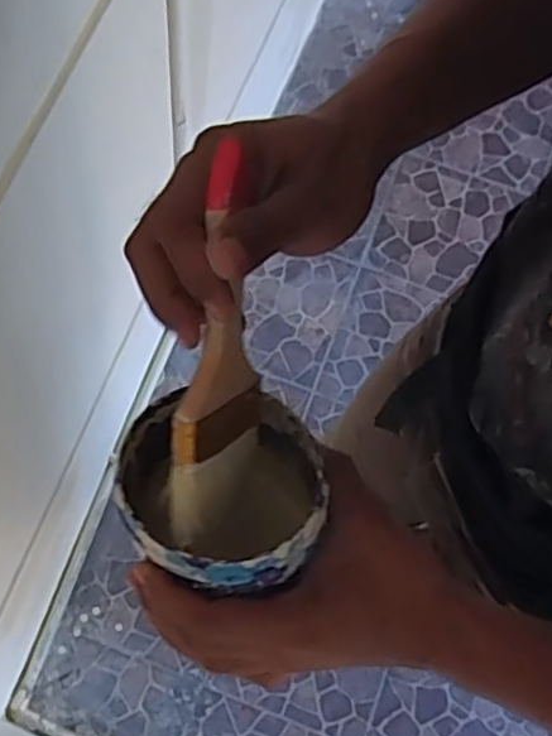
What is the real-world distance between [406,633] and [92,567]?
1.09 metres

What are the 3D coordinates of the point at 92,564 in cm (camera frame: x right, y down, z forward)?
(-33.7, 36.2, 138.4)

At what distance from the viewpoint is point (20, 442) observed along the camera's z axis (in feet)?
3.79

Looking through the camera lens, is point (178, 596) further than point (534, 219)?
No

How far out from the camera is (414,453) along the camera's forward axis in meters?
0.71

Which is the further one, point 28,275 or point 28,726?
point 28,726

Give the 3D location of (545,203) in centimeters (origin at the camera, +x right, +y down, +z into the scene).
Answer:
(15.7, -9.6, 49.3)

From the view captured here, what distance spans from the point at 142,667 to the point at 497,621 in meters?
1.08

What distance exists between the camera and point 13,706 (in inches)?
49.64

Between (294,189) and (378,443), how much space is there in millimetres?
493

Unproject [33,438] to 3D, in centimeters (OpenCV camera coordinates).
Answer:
(-37.7, 11.0, 117.2)

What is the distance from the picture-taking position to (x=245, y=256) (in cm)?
32.9

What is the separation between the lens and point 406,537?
0.41m

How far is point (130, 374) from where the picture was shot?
1.50 meters

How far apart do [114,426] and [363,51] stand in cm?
101.8

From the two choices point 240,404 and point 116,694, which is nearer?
point 240,404

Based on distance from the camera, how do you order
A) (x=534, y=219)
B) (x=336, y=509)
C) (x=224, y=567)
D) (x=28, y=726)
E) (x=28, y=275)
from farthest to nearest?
(x=28, y=726) > (x=28, y=275) > (x=534, y=219) > (x=336, y=509) > (x=224, y=567)

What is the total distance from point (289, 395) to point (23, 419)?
579mm

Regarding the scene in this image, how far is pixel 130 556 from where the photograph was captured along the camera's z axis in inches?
56.08

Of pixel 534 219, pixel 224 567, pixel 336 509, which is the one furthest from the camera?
pixel 534 219

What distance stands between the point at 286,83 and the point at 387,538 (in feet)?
5.07

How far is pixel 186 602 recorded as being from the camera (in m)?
0.38

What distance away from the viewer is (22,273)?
1.08 meters
